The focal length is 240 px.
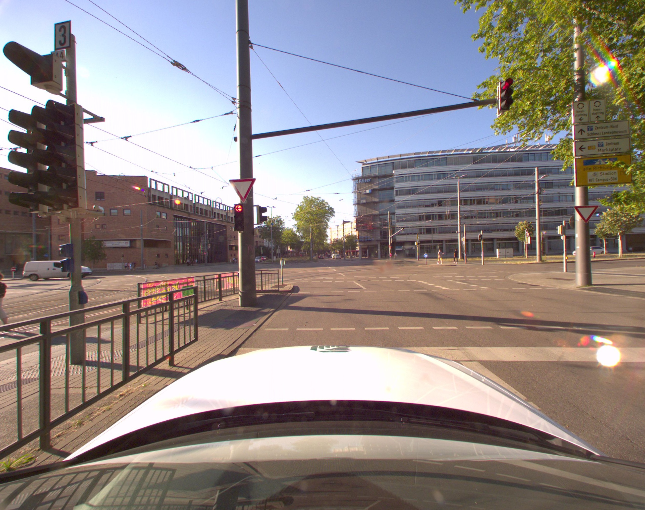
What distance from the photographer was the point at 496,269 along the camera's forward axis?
1967 cm

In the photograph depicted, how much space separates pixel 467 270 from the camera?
19.1 metres

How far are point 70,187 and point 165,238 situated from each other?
6574 centimetres

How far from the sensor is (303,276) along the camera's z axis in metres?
18.7

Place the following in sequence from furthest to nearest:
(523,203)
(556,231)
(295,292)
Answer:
(523,203) > (556,231) > (295,292)

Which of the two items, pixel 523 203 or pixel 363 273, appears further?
pixel 523 203

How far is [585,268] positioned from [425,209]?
42159mm

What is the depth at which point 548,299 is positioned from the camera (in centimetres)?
770

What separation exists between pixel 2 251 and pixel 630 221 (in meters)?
105

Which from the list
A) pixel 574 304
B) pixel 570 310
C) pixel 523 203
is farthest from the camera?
pixel 523 203

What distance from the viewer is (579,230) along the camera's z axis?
56.6m

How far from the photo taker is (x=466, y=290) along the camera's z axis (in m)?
9.76

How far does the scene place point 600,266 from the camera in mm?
19390

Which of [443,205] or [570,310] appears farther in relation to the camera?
[443,205]

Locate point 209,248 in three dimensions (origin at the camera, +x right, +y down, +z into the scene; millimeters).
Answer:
(-34197, -1496, 70400)

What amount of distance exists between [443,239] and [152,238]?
67.9 meters

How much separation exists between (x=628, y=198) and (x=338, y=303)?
11972 millimetres

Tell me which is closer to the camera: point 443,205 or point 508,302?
point 508,302

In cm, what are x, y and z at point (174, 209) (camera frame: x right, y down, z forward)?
(-3890, -1119, 6147)

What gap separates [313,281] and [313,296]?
5298mm

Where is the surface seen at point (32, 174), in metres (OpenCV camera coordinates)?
(-4.12, -1.09, 3.38)

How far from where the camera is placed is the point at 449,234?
5808 cm

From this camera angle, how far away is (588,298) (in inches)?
304
